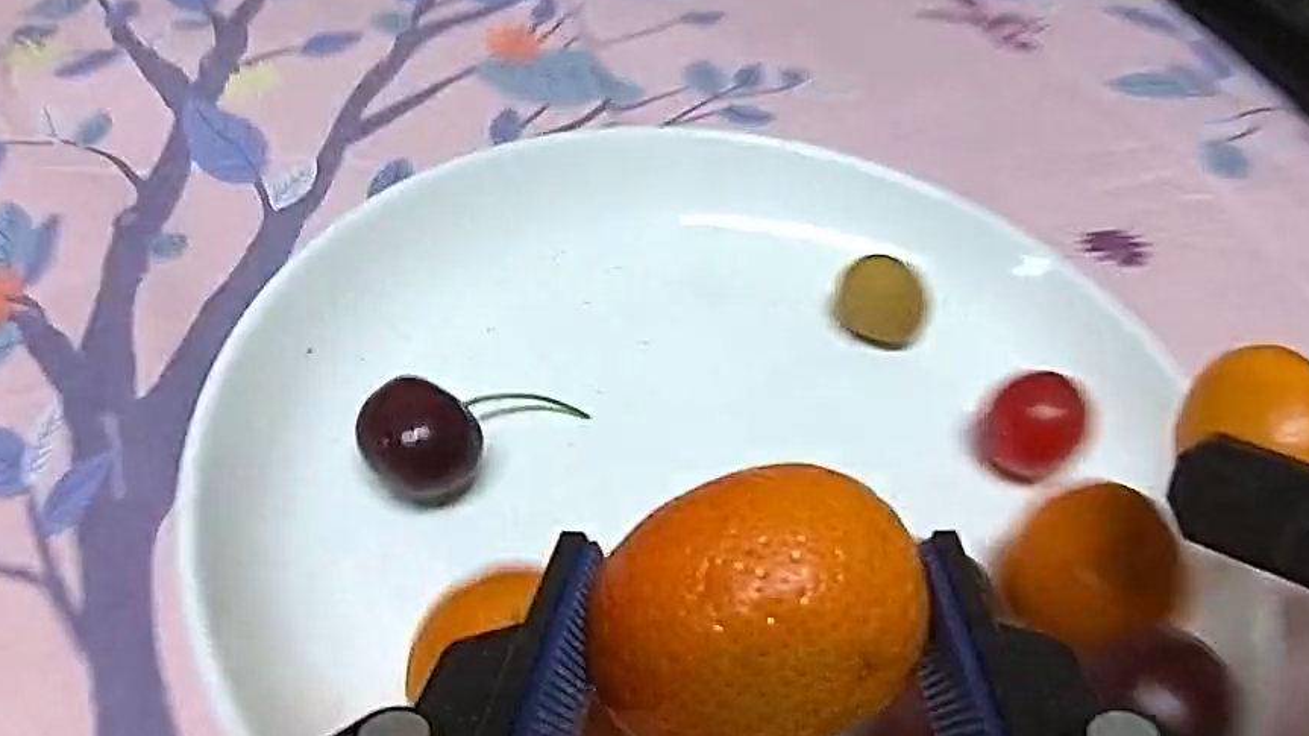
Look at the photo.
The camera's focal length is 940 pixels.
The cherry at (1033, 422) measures 32 millimetres across.
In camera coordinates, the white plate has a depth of 273 millimetres.
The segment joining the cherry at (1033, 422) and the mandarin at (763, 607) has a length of 153 millimetres.
